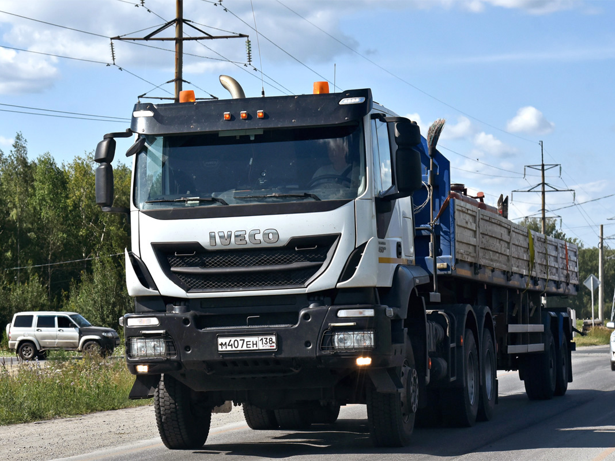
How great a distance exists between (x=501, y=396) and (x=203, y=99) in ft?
32.8

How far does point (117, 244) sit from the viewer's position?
239 ft

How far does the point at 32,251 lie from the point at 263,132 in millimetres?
70269

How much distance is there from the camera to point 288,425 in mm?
11046

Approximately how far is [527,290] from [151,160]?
8762 mm

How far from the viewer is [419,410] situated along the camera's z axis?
11577mm

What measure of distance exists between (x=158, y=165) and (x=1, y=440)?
4.26 meters

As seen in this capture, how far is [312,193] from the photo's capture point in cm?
789

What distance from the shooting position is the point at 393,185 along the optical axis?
27.8 feet

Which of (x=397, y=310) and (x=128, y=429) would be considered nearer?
(x=397, y=310)

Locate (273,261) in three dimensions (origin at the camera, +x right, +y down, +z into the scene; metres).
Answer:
(-0.30, 0.28, 7.82)

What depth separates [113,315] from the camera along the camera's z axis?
49.1m

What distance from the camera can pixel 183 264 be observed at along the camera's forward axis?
26.1ft

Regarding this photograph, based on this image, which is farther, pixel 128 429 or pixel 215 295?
pixel 128 429

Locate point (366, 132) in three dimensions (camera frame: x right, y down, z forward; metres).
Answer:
(0.54, -0.90, 8.12)

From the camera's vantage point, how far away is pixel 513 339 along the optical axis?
13951 millimetres

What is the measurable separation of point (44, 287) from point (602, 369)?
40.8 metres

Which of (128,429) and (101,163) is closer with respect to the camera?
(101,163)

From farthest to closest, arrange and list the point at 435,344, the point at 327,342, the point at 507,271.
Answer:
the point at 507,271
the point at 435,344
the point at 327,342

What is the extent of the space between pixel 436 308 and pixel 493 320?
222cm

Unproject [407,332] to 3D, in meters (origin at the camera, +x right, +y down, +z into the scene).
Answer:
(0.96, 0.98, 8.55)

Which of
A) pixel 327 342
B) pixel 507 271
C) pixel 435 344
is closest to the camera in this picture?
pixel 327 342

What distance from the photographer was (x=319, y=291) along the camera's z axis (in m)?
7.74
